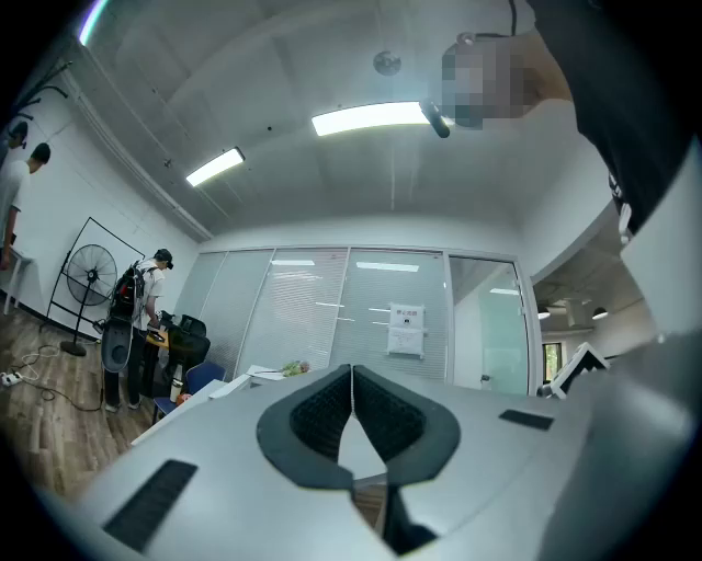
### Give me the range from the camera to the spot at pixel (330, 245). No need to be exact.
approx. 216 cm

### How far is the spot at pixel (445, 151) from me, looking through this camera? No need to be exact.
approx. 178 cm

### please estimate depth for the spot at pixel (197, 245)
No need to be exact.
approx. 325 cm

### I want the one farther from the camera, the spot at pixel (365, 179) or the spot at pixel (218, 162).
the spot at pixel (365, 179)

